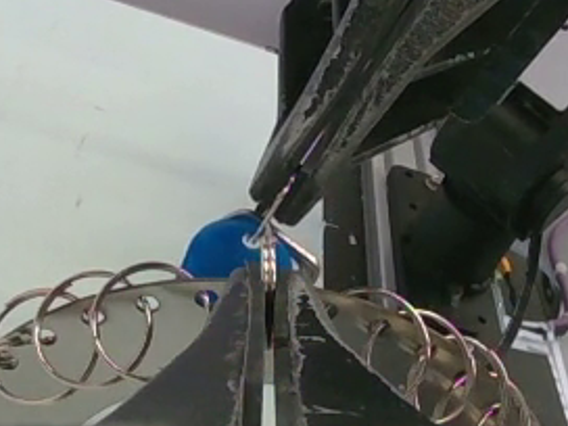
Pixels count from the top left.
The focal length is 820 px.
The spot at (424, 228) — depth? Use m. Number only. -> 0.562
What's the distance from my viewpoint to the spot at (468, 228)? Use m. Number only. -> 0.533
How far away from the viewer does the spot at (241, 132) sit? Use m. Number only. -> 0.628
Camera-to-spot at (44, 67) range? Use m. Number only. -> 0.601
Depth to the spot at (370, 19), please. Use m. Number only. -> 0.163
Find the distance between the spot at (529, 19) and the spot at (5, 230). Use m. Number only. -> 0.359
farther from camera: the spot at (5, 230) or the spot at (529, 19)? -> spot at (5, 230)
